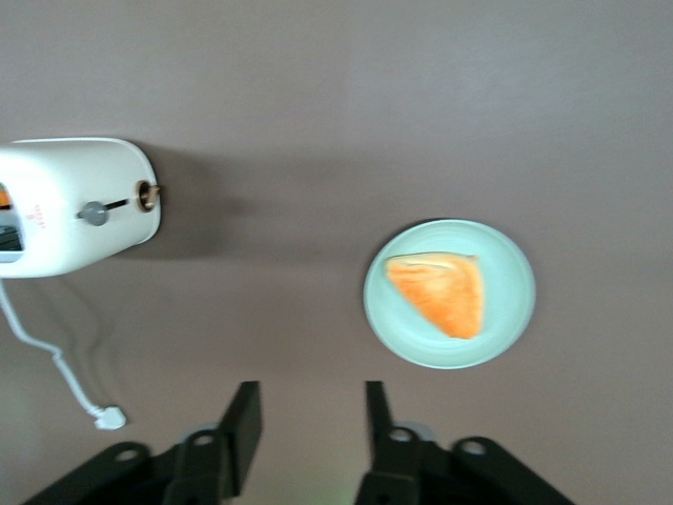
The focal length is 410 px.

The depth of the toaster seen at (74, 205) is 15.1 inches.
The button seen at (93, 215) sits 15.3 inches from the camera.
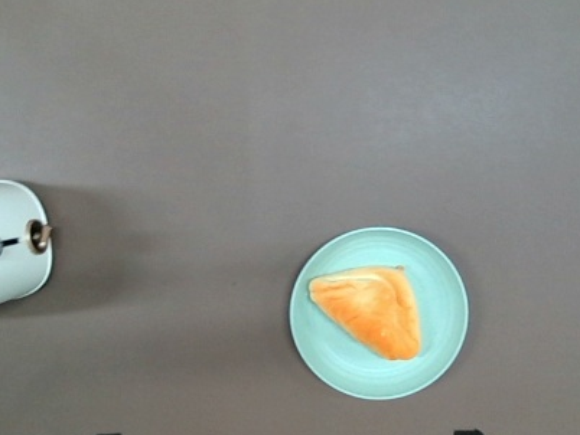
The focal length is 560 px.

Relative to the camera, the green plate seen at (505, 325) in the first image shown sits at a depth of 20.1 inches.
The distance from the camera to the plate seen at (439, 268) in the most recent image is 24.5 inches.
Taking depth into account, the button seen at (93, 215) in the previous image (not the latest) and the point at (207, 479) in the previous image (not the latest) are 14.9 inches apart.
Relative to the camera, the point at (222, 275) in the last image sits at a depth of 25.8 inches.
